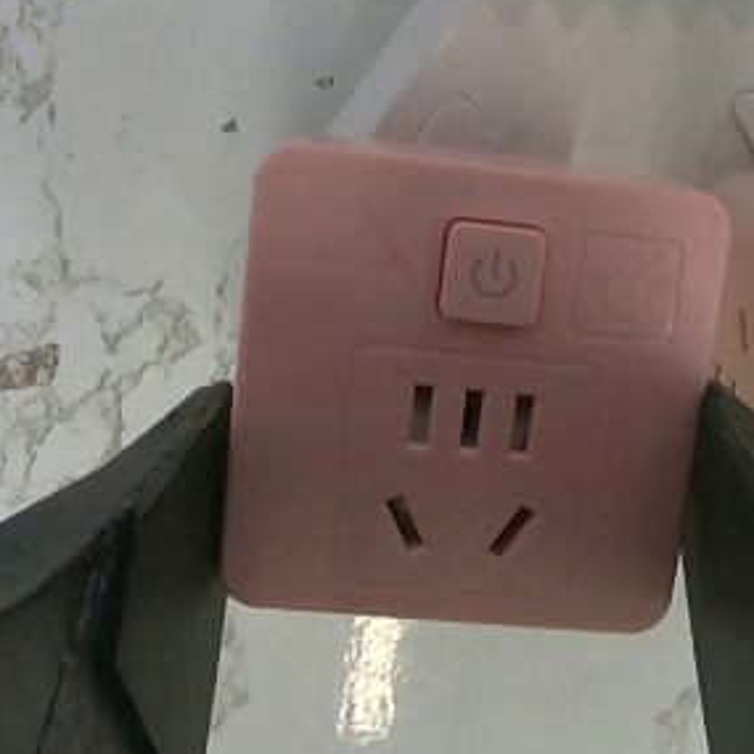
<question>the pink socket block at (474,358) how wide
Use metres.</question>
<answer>0.057</answer>
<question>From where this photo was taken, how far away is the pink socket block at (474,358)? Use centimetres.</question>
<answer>12.7</answer>
